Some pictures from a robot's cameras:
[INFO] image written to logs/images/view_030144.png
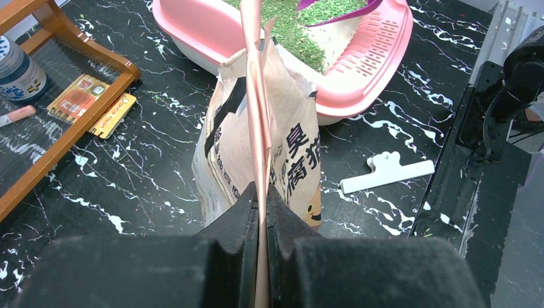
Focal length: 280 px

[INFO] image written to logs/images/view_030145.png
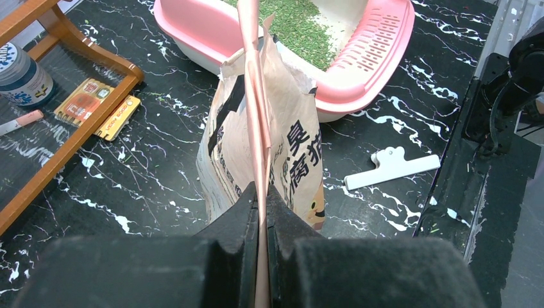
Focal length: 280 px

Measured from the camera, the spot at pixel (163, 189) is 0.389 m away.
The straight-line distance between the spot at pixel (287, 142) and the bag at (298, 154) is 0.017 m.
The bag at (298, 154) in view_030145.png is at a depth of 0.223 m.
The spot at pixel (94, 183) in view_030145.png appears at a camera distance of 0.389 m.
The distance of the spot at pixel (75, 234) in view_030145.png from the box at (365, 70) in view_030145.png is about 0.442 m.
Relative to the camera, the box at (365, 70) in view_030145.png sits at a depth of 0.369 m.
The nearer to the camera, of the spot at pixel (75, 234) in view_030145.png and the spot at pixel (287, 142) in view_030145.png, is the spot at pixel (287, 142) in view_030145.png.
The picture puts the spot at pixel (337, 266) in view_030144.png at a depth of 0.031 m.
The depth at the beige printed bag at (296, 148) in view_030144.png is 0.219 m.
